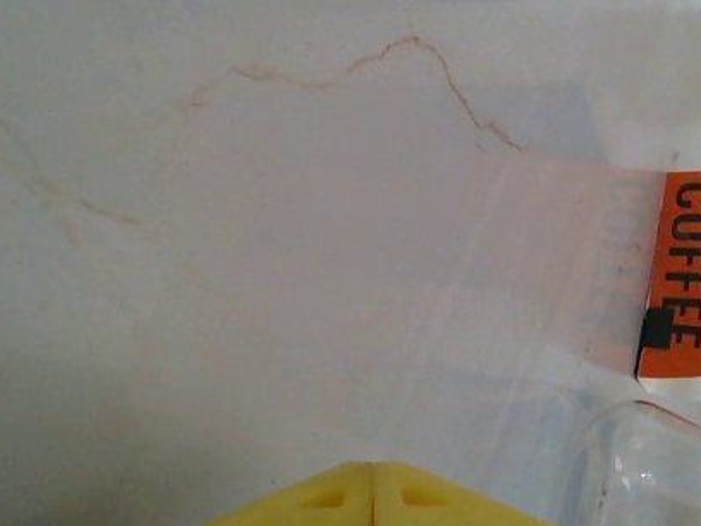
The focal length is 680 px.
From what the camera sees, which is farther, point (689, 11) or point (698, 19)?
point (698, 19)

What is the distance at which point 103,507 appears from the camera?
86 millimetres

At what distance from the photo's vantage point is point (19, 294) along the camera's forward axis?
0.241 ft

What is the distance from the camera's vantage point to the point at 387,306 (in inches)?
5.51

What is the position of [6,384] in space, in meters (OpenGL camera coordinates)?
(-0.037, -0.013, -0.073)

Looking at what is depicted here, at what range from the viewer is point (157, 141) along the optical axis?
86 millimetres

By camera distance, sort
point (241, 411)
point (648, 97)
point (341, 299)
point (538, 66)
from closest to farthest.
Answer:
point (241, 411)
point (341, 299)
point (538, 66)
point (648, 97)

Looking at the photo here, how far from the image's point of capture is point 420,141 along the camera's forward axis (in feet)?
0.47

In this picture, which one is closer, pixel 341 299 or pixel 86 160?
pixel 86 160

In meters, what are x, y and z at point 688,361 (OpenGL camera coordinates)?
(0.184, -0.054, -0.363)

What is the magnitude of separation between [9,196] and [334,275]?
0.06m

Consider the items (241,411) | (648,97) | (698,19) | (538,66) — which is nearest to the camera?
(241,411)

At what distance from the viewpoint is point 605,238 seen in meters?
0.29

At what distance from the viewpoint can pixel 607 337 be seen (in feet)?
1.04

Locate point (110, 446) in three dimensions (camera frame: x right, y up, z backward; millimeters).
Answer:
(-30, -23, -86)

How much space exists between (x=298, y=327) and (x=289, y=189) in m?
0.02

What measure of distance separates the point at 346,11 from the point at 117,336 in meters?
0.07

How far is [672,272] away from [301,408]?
32.9 cm

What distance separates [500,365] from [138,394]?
0.13 m

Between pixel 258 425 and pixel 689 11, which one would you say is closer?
pixel 258 425

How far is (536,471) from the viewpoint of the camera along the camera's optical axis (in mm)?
243

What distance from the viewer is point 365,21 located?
0.400 ft

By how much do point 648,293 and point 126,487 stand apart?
36.4 cm
